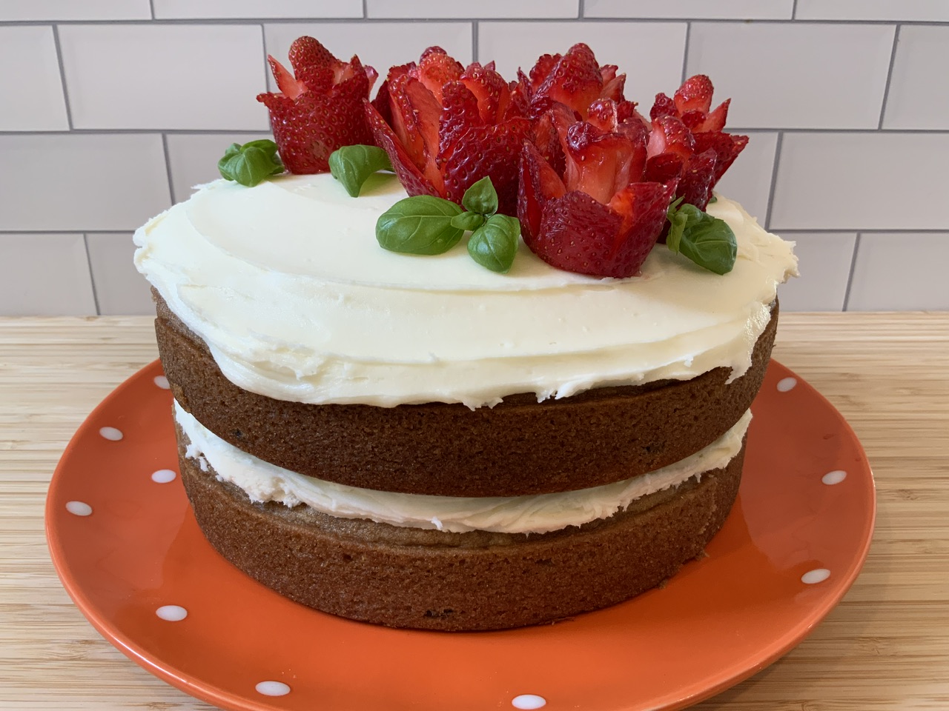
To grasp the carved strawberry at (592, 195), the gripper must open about 5 cm.
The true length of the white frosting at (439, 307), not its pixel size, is 19 cm.
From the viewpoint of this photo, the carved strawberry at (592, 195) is 39 cm away.
